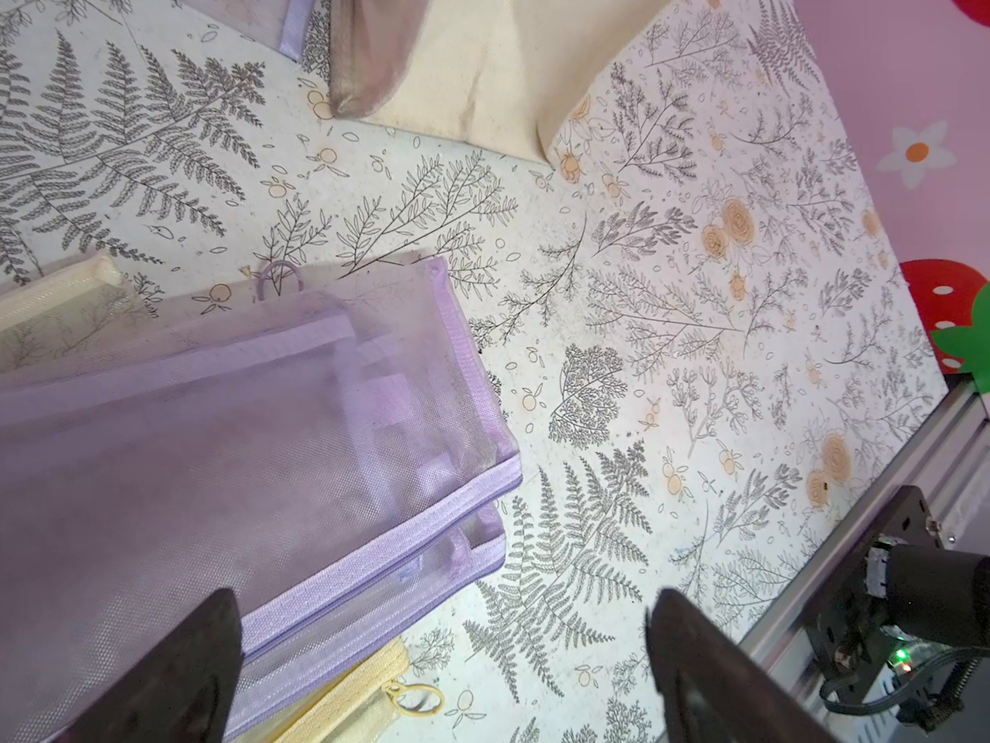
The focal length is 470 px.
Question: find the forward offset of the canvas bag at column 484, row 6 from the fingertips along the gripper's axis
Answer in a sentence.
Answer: Looking down the gripper's axis, the fingertips are behind the canvas bag at column 484, row 6 by 19.7 cm.

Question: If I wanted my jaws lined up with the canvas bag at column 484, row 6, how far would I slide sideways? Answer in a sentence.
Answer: Measured left/right from the fingertips, the canvas bag at column 484, row 6 sits 1.5 cm to the right.

